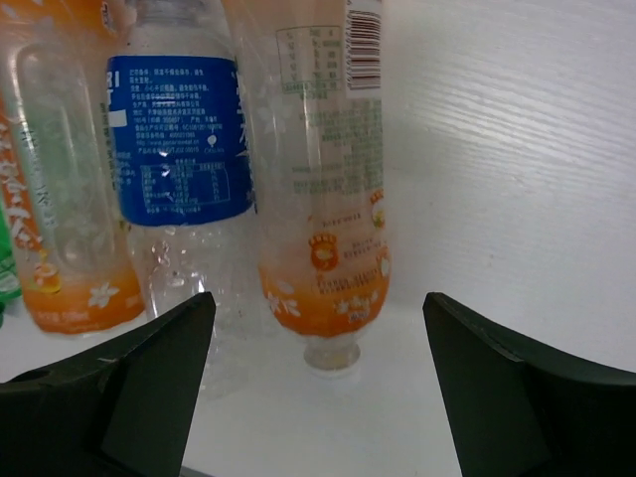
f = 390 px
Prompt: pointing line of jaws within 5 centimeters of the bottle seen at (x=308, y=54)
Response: No

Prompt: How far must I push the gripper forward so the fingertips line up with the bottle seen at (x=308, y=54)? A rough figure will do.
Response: 6 centimeters along the approach axis.

